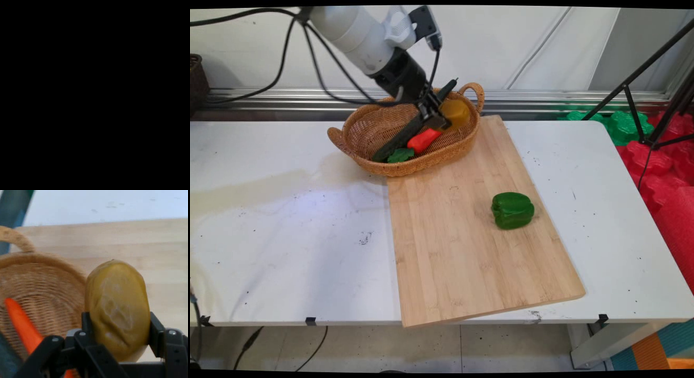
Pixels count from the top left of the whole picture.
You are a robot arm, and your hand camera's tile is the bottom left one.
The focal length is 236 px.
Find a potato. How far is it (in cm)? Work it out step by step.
Location: (117, 307)
Edges: (90, 316), (148, 305)
Size in the image = √((148 - 90)² + (316 - 305)²) = 59 px
Actual size ≈ 4.2 cm
Depth = focal length · actual size / size in the image = 236 · 4.2 / 59 = 16.8 cm
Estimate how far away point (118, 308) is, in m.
0.16
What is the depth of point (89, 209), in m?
0.48
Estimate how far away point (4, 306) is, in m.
0.40
